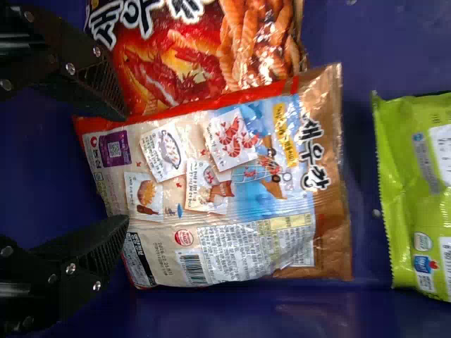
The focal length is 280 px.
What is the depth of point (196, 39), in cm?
21.5
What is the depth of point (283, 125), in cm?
19.2
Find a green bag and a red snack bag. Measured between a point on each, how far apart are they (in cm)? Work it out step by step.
Green bag: at (423, 197), depth ≈ 18.5 cm
Red snack bag: at (204, 49), depth ≈ 21.4 cm
Difference in the image plane ≈ 18.7 cm
Depth difference = 21.4 - 18.5 = 2.9 cm
Straight-line distance = √(difference in the image plane² + depth difference²) = √(18.7² + 2.9²) = 18.9 cm
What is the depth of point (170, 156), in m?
0.206
